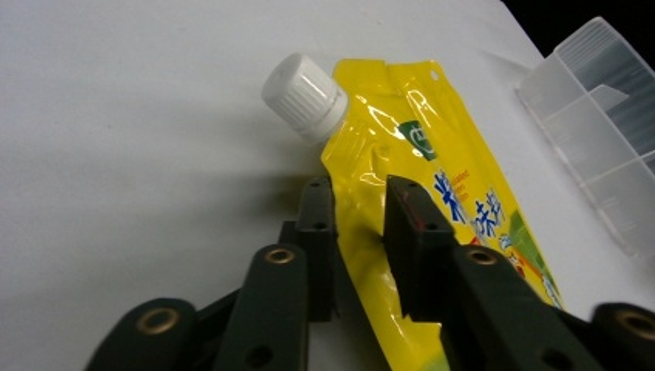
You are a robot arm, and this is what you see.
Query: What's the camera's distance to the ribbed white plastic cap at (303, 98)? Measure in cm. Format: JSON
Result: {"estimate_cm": 9.7}
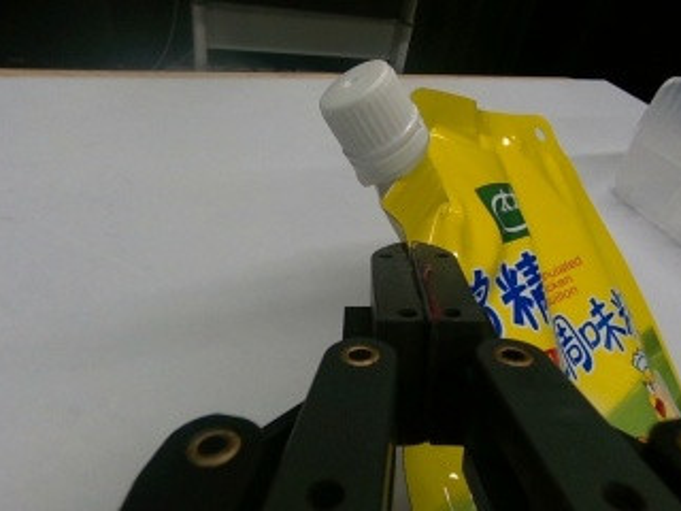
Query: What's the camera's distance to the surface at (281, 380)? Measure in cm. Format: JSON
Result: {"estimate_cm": 20.4}
